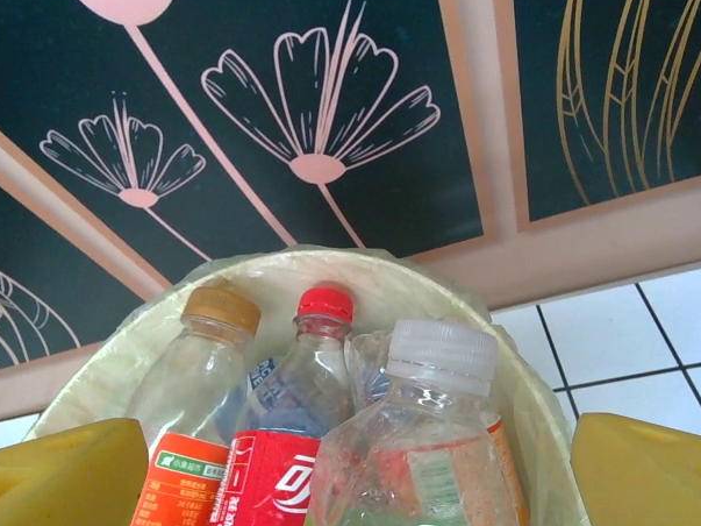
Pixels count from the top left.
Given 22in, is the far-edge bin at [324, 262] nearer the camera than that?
yes
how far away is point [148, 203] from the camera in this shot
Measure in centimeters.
37.9cm
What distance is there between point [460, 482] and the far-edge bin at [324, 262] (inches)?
4.8in
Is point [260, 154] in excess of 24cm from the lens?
yes
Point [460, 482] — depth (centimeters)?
16.3cm
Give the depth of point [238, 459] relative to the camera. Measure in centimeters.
19.2cm
